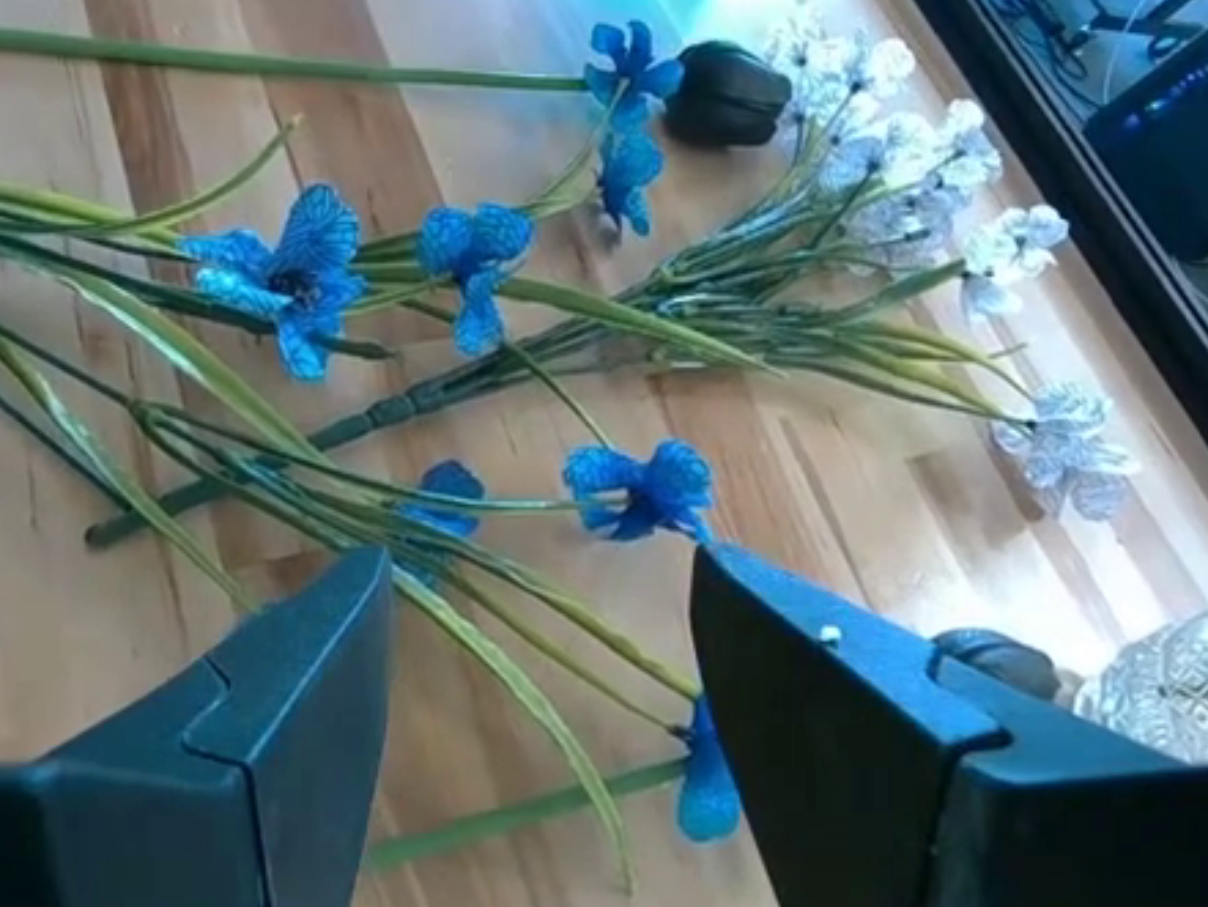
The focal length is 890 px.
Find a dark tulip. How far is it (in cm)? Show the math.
Location: (724, 108)
Endpoints: (679, 85), (779, 112)
Size in pixels = √((779 − 679)² + (112 − 85)²) = 104 px
Real size ≈ 3.8 cm
Depth = focal length × real size / size in pixels = 890 × 3.8 / 104 = 32.5 cm
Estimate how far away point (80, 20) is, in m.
0.241
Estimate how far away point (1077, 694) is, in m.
0.274
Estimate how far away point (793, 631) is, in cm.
8.0
